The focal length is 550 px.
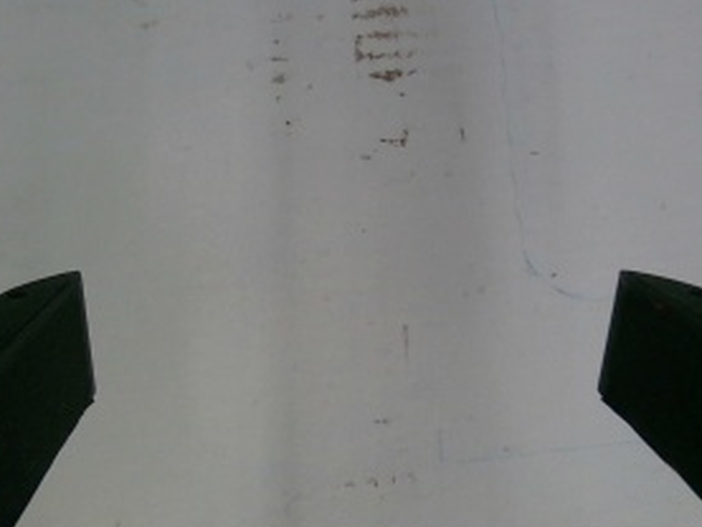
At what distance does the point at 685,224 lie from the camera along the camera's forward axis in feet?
1.002

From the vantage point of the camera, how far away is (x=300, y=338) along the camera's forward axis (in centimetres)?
25.8

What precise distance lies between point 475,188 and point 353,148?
6.5 cm

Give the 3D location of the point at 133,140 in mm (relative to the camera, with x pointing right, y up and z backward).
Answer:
(-103, 58, -251)

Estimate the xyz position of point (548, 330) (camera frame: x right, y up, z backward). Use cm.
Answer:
(9.7, -3.3, -28.4)

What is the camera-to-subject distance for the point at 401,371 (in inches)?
10.49

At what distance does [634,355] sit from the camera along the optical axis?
3.61 inches

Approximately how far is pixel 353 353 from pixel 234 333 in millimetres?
57

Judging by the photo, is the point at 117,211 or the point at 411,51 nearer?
the point at 117,211

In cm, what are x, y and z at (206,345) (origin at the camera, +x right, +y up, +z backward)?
(-6.7, -3.8, -24.9)

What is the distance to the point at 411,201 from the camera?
27.6 cm

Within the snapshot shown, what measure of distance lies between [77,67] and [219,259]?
114 millimetres

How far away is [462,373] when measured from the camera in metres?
0.273

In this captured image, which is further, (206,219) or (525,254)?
(525,254)

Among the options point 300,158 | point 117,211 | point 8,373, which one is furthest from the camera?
point 300,158

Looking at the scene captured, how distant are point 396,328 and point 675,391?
18.6 cm

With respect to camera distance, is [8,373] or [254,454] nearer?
[8,373]

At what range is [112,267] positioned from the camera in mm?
243

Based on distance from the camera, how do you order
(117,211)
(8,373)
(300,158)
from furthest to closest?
1. (300,158)
2. (117,211)
3. (8,373)

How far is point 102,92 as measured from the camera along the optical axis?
0.250 metres

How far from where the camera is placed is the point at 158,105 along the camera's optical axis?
255 mm

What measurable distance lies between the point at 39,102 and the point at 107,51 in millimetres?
40

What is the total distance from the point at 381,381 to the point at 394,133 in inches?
4.79
